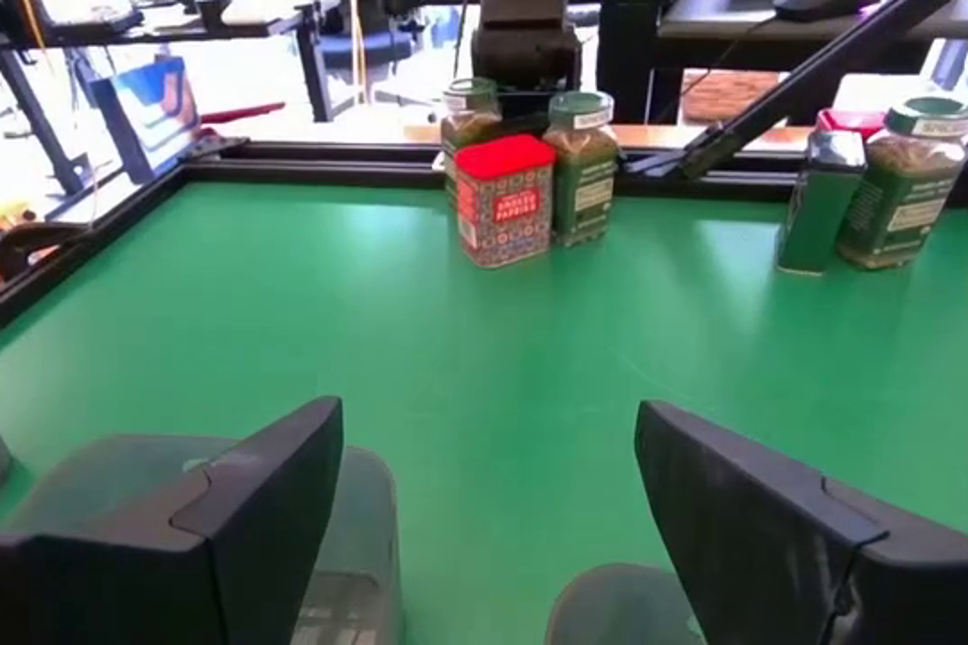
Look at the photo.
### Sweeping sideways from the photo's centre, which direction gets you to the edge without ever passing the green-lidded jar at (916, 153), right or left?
Left.

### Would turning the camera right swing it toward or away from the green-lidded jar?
Toward.

